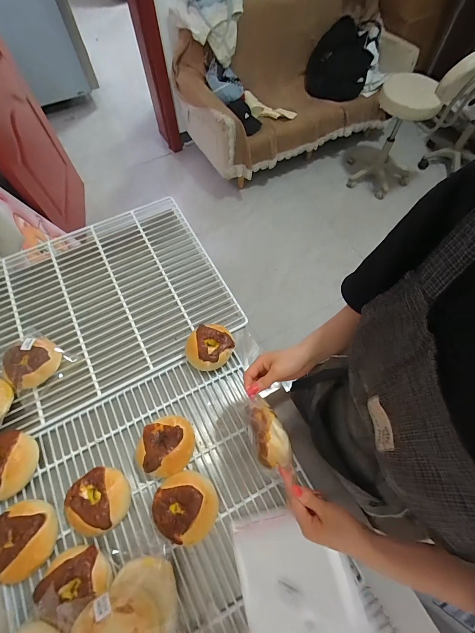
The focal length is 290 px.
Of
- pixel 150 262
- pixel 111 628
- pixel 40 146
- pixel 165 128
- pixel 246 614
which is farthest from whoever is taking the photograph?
pixel 165 128

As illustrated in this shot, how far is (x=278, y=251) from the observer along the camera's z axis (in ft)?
5.485

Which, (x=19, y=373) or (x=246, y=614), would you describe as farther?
(x=19, y=373)

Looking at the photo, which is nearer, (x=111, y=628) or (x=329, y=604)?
(x=111, y=628)

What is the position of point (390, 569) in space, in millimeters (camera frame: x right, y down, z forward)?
(175, 290, 335)

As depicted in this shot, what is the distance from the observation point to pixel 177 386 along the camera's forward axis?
0.628m

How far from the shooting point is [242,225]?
166.7 centimetres

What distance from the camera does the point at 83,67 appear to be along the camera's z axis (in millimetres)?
1781

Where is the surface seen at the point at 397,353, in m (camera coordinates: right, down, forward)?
(0.168, 0.039, 0.307)

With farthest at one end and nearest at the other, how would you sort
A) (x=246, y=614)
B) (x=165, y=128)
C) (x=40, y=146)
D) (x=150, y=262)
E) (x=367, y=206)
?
(x=165, y=128), (x=367, y=206), (x=40, y=146), (x=150, y=262), (x=246, y=614)

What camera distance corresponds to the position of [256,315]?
4.722 feet

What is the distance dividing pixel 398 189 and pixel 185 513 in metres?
1.839

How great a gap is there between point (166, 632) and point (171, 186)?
198.4 centimetres

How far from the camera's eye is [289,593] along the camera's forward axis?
1.534 feet

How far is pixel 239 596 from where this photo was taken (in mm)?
483

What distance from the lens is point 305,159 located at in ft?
5.661

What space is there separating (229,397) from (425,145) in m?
1.954

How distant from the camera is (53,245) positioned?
0.769m

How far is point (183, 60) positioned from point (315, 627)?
1.965 meters

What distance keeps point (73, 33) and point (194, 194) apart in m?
1.078

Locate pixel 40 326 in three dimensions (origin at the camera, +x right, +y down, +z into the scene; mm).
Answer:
(-453, 24, 673)

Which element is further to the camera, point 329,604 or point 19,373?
point 19,373

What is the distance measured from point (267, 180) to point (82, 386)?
1.603 metres
